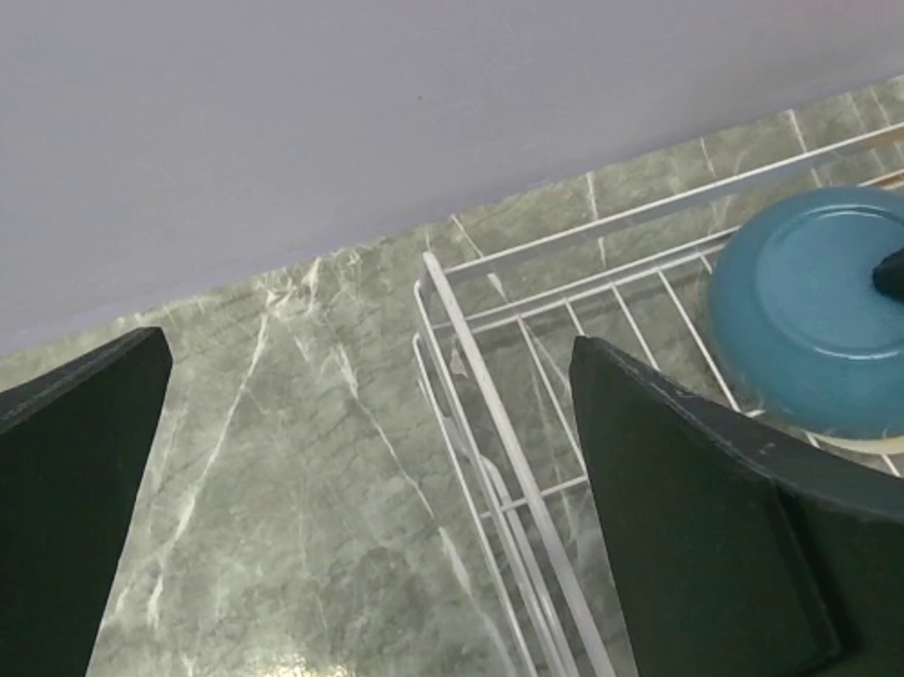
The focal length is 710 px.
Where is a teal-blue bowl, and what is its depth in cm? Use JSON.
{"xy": [852, 363], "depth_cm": 29.3}
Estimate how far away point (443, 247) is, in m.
0.423
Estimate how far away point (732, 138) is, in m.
0.460
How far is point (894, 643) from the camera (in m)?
0.058
